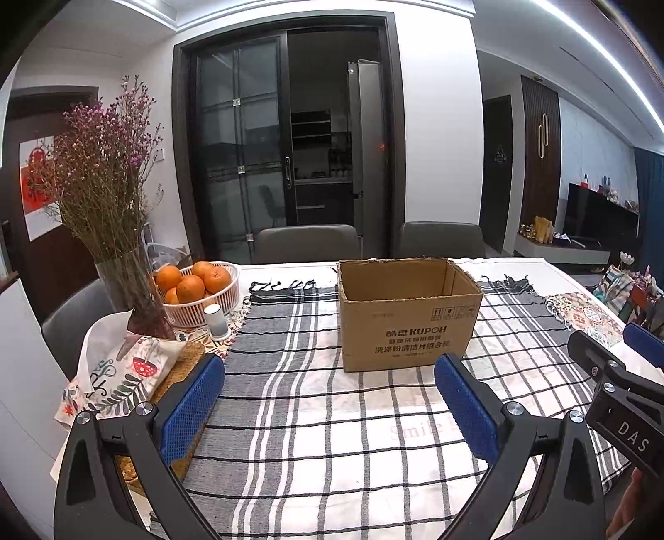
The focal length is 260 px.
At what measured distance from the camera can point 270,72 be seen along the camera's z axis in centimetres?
124.7

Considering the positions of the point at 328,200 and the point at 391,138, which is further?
the point at 328,200

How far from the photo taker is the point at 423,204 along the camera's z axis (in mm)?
1571

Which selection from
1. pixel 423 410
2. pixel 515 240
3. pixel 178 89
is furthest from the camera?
pixel 515 240

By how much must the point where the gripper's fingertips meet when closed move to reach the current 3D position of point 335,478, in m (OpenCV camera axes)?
(0.008, 0.217, 0.127)

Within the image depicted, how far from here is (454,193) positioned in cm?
152.4

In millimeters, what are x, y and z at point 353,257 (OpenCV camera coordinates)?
(86, -86, 879)

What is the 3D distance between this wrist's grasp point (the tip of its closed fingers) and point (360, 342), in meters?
0.28

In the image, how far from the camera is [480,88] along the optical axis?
3.741ft

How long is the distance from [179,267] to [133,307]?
1.41 m

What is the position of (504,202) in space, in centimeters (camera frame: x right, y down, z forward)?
(225.8, -102.3, 261.4)

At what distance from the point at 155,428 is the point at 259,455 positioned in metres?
0.30

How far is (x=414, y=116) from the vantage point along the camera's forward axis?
4.256 ft

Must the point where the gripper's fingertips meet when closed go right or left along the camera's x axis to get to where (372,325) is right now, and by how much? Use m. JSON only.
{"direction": "right", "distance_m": 0.066}

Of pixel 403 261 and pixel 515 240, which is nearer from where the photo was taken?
pixel 403 261

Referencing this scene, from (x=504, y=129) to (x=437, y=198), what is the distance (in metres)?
2.14

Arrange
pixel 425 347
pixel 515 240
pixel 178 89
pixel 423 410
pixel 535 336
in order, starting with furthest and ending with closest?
pixel 515 240 → pixel 178 89 → pixel 535 336 → pixel 425 347 → pixel 423 410

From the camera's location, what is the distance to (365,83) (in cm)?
139.2

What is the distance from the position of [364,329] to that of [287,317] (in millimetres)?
260

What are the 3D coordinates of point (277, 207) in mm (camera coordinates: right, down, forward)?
(-359, -524, 1712)

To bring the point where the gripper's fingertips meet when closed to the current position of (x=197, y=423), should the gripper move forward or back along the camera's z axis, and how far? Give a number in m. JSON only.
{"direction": "back", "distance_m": 0.049}

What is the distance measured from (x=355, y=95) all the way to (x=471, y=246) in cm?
135.4

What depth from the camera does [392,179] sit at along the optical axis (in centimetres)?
156.3

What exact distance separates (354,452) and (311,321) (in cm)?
32.4

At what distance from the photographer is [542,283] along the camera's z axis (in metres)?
0.66

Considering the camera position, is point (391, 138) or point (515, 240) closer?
point (391, 138)

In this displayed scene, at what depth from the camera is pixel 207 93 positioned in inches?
50.83
